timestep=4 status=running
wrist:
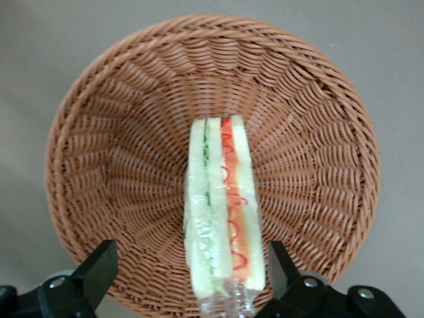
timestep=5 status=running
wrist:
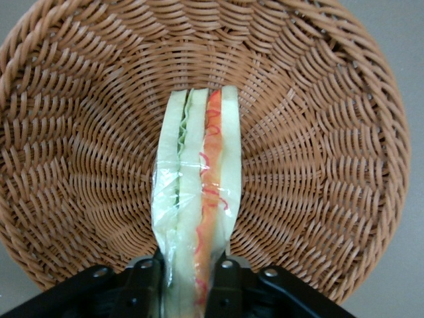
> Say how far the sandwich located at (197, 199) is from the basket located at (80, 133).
13.4cm.
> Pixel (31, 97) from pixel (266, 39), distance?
16.8cm.
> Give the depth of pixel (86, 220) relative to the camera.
23.3cm.
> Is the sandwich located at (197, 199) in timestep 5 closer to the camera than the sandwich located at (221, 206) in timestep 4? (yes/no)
Yes.
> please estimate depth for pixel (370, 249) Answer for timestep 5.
18.4cm.
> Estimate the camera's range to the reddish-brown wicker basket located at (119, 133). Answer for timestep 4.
26.0cm.
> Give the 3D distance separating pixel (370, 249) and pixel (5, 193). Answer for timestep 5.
26.5cm.
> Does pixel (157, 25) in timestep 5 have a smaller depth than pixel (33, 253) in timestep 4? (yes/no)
Yes.
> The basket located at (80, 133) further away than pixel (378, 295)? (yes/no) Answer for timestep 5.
No.
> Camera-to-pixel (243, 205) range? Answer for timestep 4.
19.0cm.
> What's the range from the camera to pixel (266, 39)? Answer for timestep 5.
17.7cm.
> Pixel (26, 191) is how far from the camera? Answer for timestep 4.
28.9cm.
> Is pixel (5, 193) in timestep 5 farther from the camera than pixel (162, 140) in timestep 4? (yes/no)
No.
